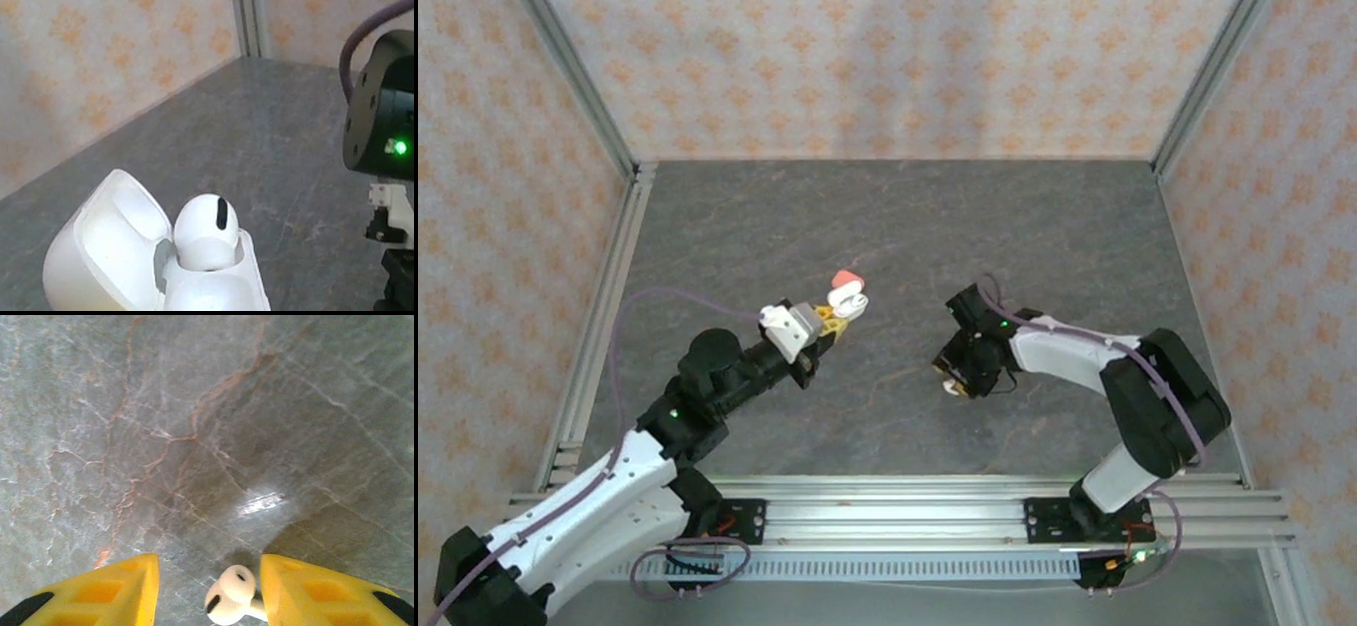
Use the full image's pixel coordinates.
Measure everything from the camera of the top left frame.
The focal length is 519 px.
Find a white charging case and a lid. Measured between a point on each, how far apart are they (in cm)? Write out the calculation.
White charging case: pixel (208, 310), depth ≈ 9.1 cm
Lid: pixel (99, 257), depth ≈ 8.2 cm
Gap across the image ≈ 2.0 cm
Depth gap = 9.1 - 8.2 = 0.9 cm
Straight-line distance = √(gap across the image² + depth gap²) = √(2.0² + 0.9²) = 2.2 cm
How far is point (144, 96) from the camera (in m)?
0.809
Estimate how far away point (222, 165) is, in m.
0.627
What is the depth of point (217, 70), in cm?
89.4
